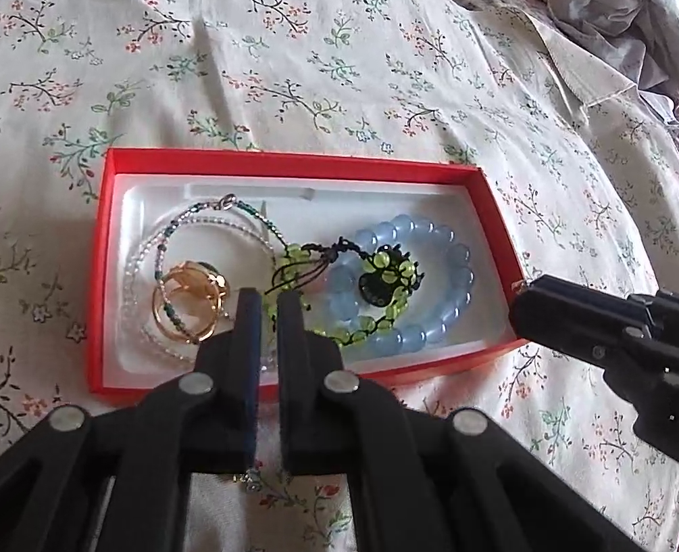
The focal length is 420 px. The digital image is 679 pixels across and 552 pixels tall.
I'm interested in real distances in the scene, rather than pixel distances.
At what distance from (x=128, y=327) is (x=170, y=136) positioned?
0.399ft

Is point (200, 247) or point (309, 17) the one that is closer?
point (200, 247)

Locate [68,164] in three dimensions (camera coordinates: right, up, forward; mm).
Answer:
(-138, 53, 175)

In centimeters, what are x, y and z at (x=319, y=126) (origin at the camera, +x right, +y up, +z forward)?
(-1.1, 9.3, 24.8)

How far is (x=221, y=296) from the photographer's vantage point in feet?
0.456

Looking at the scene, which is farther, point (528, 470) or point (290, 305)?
point (290, 305)

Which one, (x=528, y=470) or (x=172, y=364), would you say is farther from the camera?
(x=172, y=364)

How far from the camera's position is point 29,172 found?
16.5 centimetres

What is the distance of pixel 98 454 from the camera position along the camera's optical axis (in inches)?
2.49

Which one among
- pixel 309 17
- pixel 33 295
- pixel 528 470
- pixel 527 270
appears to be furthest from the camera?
pixel 309 17

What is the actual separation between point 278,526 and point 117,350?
0.334 feet

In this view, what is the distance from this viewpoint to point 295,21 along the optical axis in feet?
1.016

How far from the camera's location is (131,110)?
20.6cm

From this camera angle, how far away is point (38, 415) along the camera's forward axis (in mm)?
128

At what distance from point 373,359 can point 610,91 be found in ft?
1.755

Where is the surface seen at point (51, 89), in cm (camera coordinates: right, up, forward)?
(-18.0, 11.3, 19.7)

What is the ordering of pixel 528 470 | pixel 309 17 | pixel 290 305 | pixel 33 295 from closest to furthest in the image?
pixel 528 470, pixel 290 305, pixel 33 295, pixel 309 17

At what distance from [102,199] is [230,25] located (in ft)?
0.768

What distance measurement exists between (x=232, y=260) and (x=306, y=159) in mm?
51

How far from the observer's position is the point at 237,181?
16.6cm

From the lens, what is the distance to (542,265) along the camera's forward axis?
28.5 centimetres

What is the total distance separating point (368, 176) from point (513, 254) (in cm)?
7.9

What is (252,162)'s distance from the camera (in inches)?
6.33
